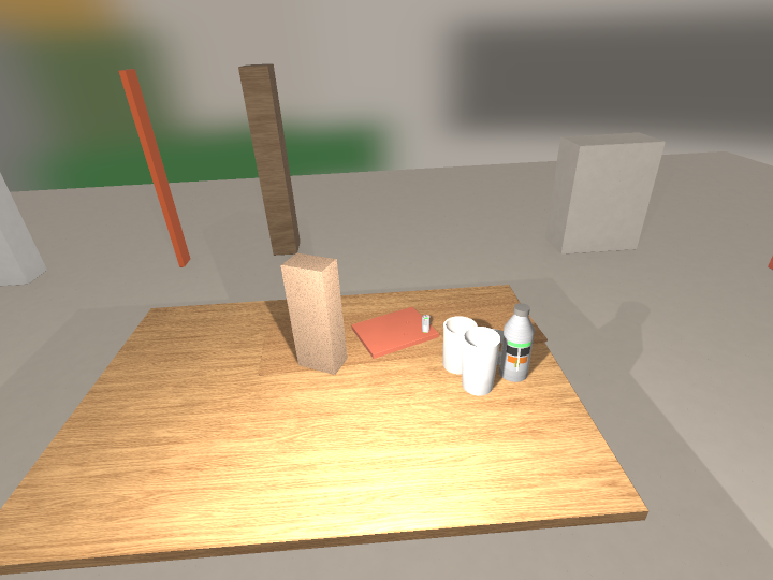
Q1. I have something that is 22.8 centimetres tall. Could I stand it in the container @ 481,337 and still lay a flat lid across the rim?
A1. no

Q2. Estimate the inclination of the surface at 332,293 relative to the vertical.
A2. approximately 0°

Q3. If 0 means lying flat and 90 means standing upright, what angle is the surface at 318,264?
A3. approximately 0°

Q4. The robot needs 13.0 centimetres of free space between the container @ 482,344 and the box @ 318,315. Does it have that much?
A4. yes

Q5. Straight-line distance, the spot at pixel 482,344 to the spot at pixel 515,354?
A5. approximately 6.9 centimetres

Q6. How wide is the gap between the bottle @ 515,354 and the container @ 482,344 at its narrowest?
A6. approximately 2.5 centimetres

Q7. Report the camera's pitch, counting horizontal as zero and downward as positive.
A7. approximately 30°

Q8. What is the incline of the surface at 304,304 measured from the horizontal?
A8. approximately 90°

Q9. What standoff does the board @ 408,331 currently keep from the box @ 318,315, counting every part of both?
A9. approximately 5.2 centimetres

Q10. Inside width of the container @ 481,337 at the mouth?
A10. approximately 6.7 centimetres

